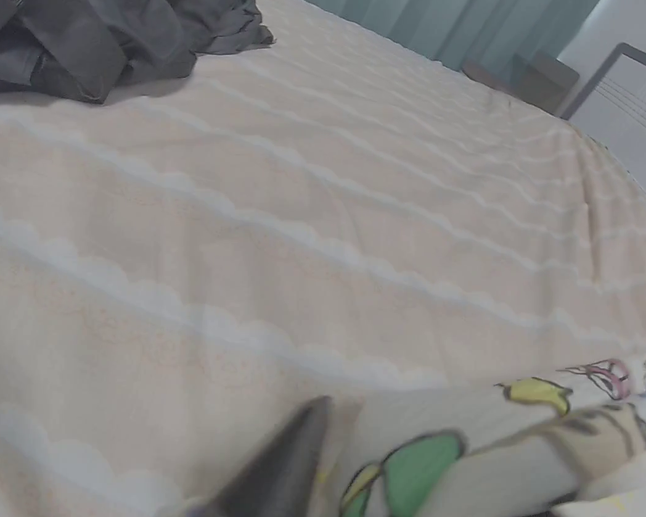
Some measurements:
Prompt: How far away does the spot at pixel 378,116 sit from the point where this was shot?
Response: 376mm

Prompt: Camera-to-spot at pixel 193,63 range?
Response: 289mm

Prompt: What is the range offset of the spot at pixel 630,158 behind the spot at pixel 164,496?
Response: 535mm

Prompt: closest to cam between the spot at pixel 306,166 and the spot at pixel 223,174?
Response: the spot at pixel 223,174

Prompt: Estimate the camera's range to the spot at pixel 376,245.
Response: 221mm

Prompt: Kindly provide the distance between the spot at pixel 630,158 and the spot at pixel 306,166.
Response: 987mm

